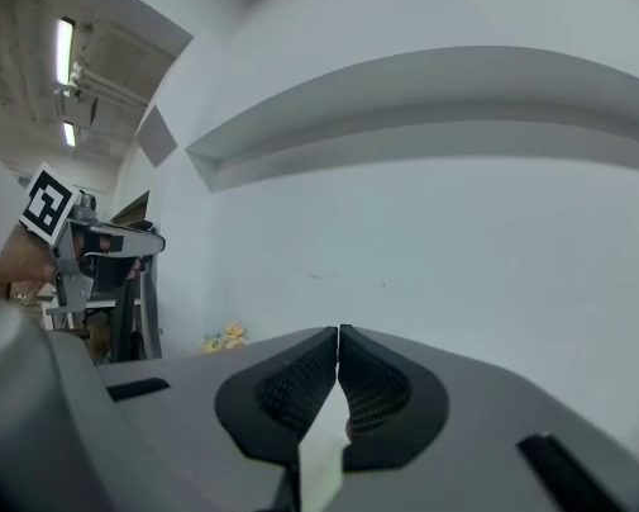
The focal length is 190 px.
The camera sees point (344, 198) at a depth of 0.46 metres.
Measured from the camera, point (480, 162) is 0.29 metres away.
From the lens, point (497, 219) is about 0.28 metres away.
